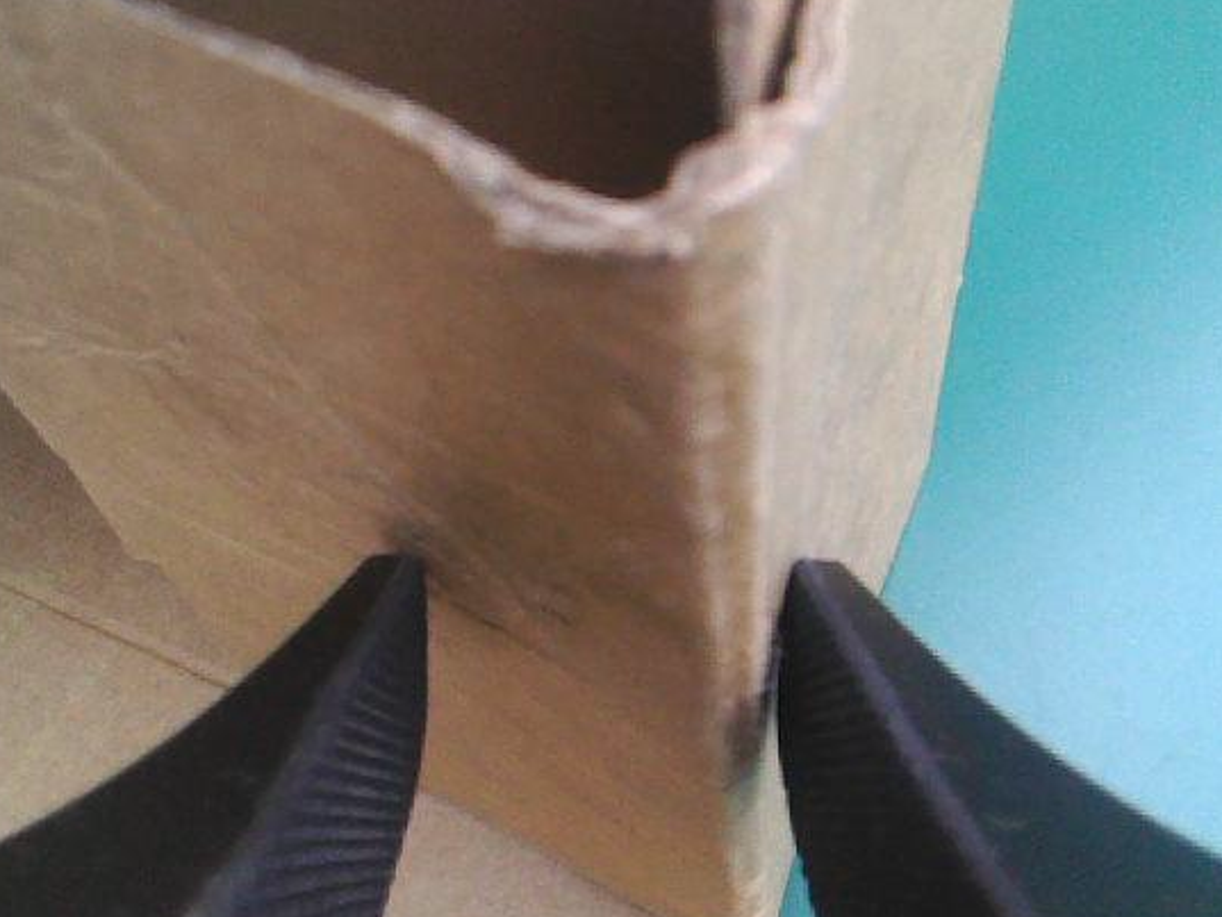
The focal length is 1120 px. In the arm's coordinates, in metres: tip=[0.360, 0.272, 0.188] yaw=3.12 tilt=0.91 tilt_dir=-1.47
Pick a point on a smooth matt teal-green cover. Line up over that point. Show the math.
Smooth matt teal-green cover: pixel (1111, 558)
Where the gripper would land: (603, 636)
Gap right in the image ≈ 0.086 m
Gap up in the image ≈ 0.044 m
Image right, in the arm's axes = (cos(yaw), sin(yaw)) = (cos(3.12), sin(3.12)) = (-1.000, 0.022)
Image up, in the arm's axes = (-sin(yaw), cos(yaw)) = (-0.022, -1.000)
Move = gap right × image right + gap up × image up = 0.086 × (-1.000, 0.022) + 0.044 × (-0.022, -1.000) = (-0.087, -0.042) m
Target = tip + move = (0.360, 0.272) + (-0.087, -0.042) = (0.273, 0.230) m
Distance to move = √((-0.087)² + (-0.042)²) = 0.097 m
Lined up to begin with (within 0.02 m)? 0.097 ≥ 0.02, so no
